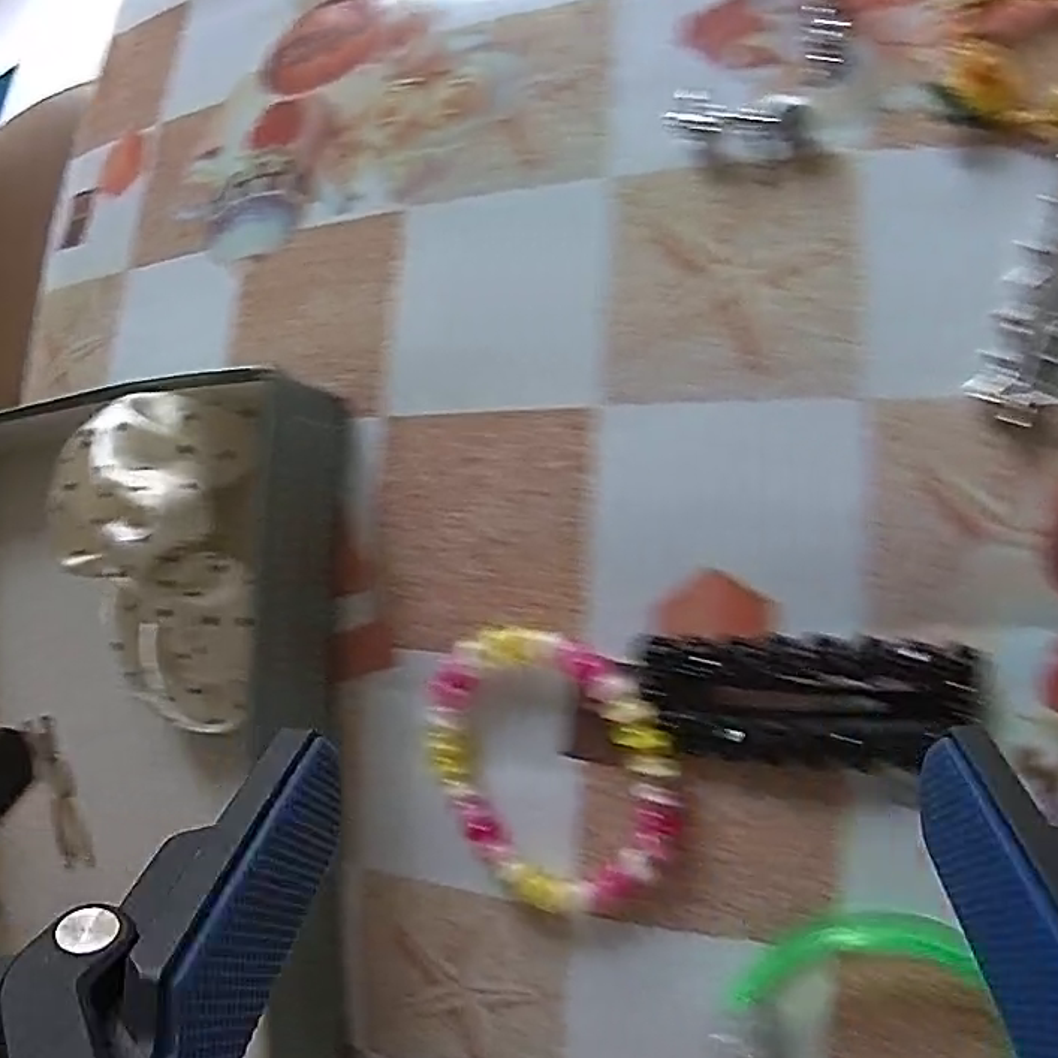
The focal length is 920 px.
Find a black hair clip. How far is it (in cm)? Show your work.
Pixel: (817, 704)
Endpoints: (804, 763), (811, 633)
Apparent span = √((811 - 804)² + (763 - 633)²) = 130 px
Actual span ≈ 2.9 cm
Distance = focal length · actual span / apparent span = 920 · 2.9 / 130 = 20.5 cm
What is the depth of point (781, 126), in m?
0.219
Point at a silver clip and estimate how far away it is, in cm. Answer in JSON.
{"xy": [1049, 307], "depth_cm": 18.7}
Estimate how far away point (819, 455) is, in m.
0.209
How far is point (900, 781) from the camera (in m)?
0.193
